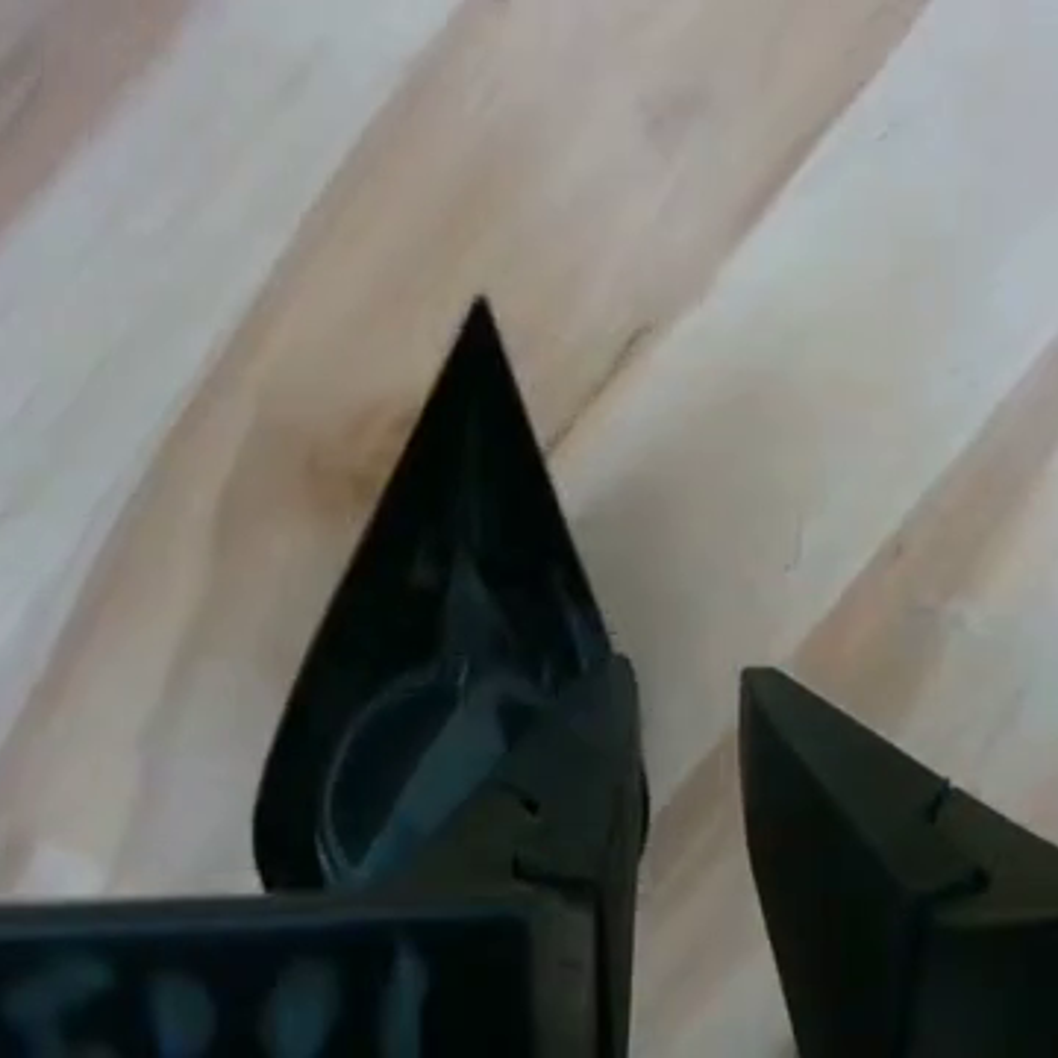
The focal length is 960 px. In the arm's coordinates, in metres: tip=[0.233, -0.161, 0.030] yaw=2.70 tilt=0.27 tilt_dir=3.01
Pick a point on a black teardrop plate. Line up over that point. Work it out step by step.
Black teardrop plate: at (436, 559)
Where the gripper would land: (611, 591)
Offset right in the image ≈ -0.028 m
Offset up in the image ≈ 0.009 m
Image right, in the arm's axes = (cos(yaw), sin(yaw)) = (cos(2.70), sin(2.70)) = (-0.904, 0.427)
Image up, in the arm's axes = (-sin(yaw), cos(yaw)) = (-0.427, -0.904)
Move = offset right × image right + offset up × image up = -0.028 × (-0.904, 0.427) + 0.009 × (-0.427, -0.904) = (0.021, -0.020) m
Goal = tip + move = (0.233, -0.161) + (0.021, -0.020) = (0.254, -0.181) m
Length of the move = √(0.021² + (-0.020)²) = 0.029 m
Lined up before moving (within 0.02 m)? 0.029 ≥ 0.02, so no
